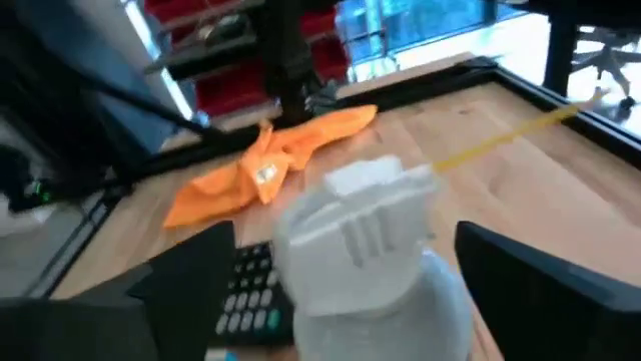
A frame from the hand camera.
**Question:** Is the cloth at 247,179 positioned less than 0.6 meters from the arm's fingertips? Reply YES or NO.
**Answer:** YES

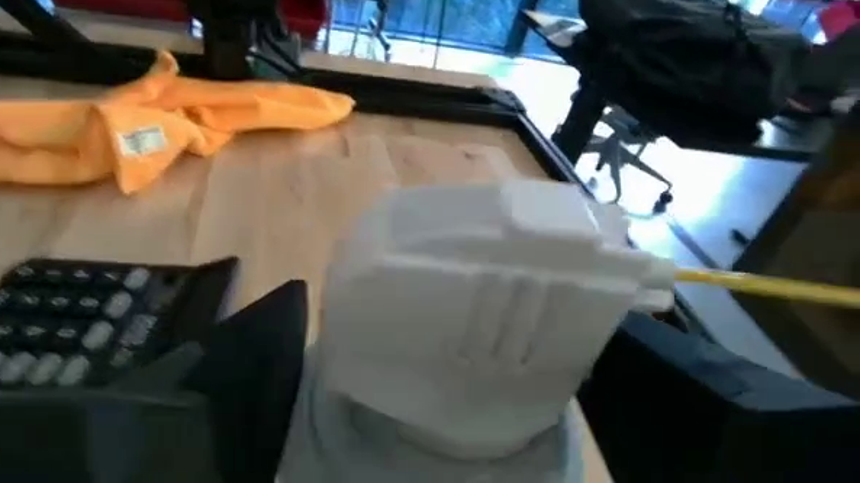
**Question:** Is the cloth at 5,141 positioned less than 0.7 meters from the arm's fingertips? Reply YES or NO.
**Answer:** YES

